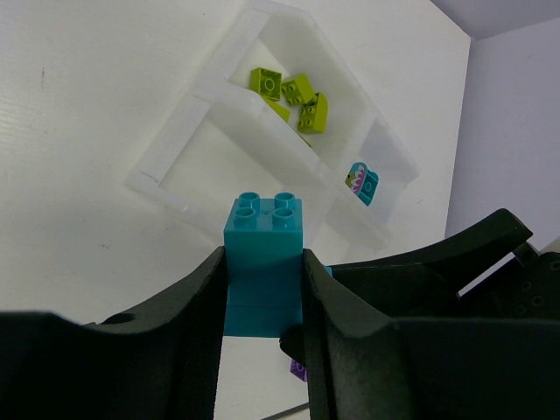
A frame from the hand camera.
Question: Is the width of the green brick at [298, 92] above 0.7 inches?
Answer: yes

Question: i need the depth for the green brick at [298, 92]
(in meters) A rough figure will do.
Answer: Around 0.41 meters.

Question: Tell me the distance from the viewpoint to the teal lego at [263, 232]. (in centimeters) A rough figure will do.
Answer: Roughly 13 centimeters from the viewpoint.

